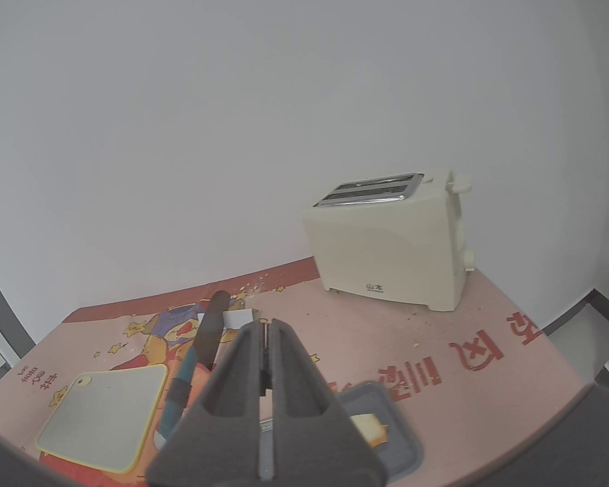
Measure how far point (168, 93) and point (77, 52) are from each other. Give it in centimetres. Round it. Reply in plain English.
From point (168, 93) to point (77, 52) it is 34 centimetres.
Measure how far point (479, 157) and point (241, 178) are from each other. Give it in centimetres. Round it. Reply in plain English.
From point (479, 157) to point (241, 178) it is 53 centimetres.
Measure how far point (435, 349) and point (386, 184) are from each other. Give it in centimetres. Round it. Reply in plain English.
From point (435, 349) to point (386, 184) it is 23 centimetres.
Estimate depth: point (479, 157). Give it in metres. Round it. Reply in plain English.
The estimated depth of point (479, 157) from the camera is 0.45 metres.
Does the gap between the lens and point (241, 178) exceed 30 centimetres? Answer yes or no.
yes
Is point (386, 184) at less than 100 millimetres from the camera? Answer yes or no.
no
